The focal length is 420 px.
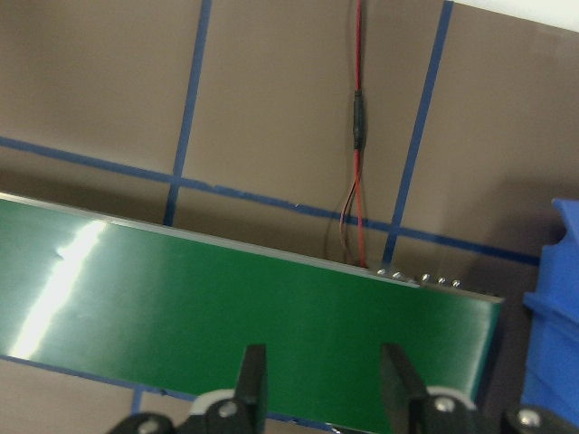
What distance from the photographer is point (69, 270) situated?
0.383 meters

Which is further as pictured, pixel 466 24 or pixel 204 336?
pixel 466 24

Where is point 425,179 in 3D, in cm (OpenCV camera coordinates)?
(14.0, -3.9, 44.0)

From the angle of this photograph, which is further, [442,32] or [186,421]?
[442,32]

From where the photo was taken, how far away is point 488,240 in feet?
1.467

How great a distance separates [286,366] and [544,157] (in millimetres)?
336

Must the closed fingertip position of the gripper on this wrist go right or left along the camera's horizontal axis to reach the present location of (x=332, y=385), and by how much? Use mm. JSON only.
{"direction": "right", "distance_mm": 27}

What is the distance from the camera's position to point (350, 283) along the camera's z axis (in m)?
0.383

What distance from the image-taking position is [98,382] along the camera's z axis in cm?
47.5

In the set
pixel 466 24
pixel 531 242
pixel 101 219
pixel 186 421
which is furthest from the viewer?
pixel 531 242

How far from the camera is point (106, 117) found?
437mm

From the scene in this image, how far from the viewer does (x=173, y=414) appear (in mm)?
479

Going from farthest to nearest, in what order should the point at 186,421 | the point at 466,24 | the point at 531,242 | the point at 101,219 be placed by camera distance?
the point at 531,242 > the point at 466,24 > the point at 101,219 > the point at 186,421

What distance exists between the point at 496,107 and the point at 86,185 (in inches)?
17.09

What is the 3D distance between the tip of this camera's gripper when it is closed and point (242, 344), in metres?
0.244

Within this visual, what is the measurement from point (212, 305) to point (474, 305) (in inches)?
9.45

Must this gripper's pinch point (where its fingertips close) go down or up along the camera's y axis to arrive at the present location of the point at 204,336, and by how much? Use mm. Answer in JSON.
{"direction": "down", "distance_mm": 53}

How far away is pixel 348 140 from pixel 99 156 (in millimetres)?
261

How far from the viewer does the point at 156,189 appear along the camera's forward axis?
1.462 ft

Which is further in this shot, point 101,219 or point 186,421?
point 101,219

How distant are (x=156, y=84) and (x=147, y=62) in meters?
0.023

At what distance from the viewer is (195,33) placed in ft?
1.391

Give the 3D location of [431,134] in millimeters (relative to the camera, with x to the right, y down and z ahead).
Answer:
(144, -85, 433)

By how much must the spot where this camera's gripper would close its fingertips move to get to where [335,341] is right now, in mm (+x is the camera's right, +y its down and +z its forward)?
(29, 57, 229)

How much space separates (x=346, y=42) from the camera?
0.423 meters

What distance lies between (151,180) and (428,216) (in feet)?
0.967

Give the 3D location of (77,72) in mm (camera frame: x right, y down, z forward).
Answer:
(-220, -149, 431)
